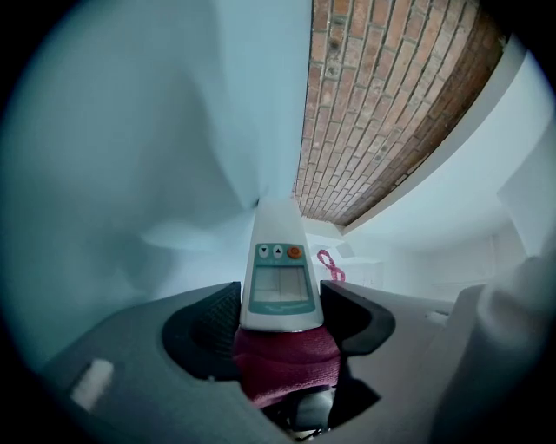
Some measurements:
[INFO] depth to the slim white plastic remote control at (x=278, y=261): 4 inches.
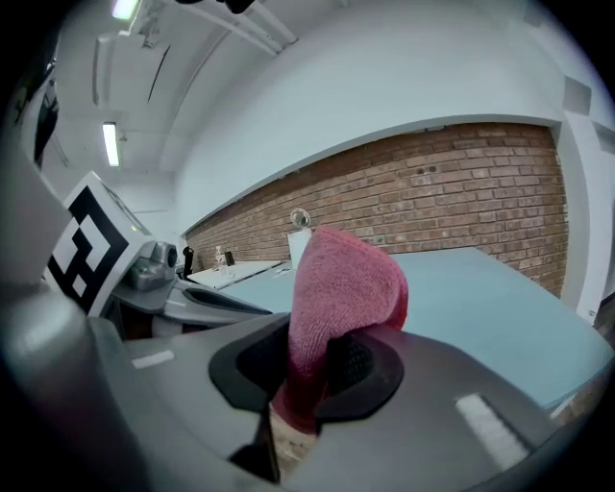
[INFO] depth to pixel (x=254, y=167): 43 inches.
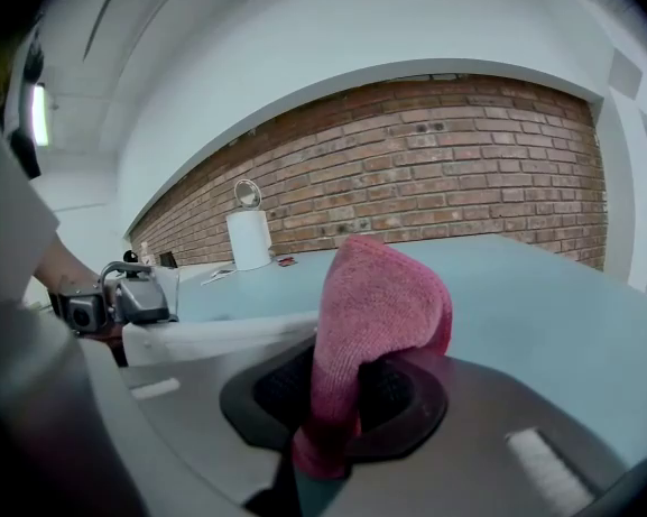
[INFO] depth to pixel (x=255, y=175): 32 inches.
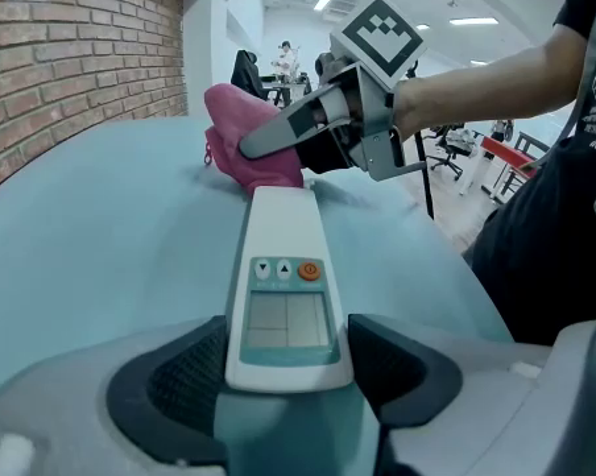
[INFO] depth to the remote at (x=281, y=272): 5 inches.
